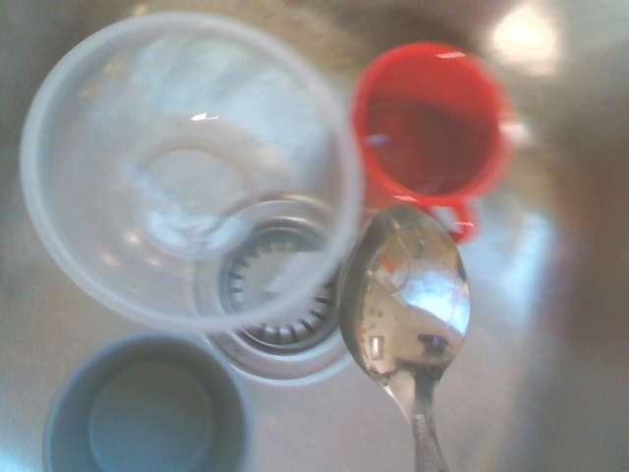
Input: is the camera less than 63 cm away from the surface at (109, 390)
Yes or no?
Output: Yes.
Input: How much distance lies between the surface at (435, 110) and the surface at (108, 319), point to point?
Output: 23 cm.
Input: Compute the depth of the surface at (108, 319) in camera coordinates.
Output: 34 cm.
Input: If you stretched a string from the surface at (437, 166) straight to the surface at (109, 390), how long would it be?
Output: 24 cm.
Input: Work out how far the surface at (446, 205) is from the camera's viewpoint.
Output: 33 cm.
